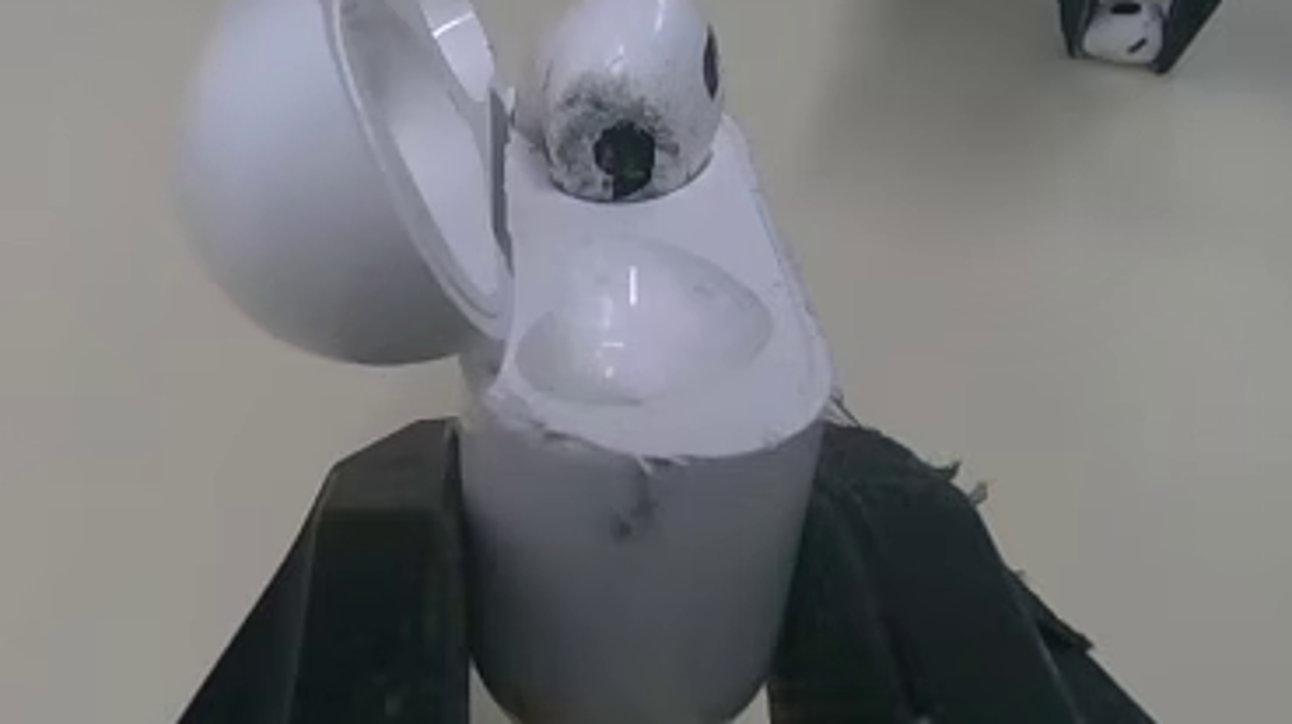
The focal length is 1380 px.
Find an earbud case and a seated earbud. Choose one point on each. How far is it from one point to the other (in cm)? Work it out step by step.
Earbud case: at (586, 372), depth ≈ 7.3 cm
Seated earbud: at (624, 89), depth ≈ 8.1 cm
Offset across the image ≈ 1.7 cm
Depth offset = 8.1 − 7.3 = 0.8 cm
Total distance = √(offset across the image² + depth offset²) = √(1.7² + 0.8²) = 1.9 cm
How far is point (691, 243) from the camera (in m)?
0.080
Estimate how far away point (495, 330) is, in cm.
7.5
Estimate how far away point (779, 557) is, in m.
0.075
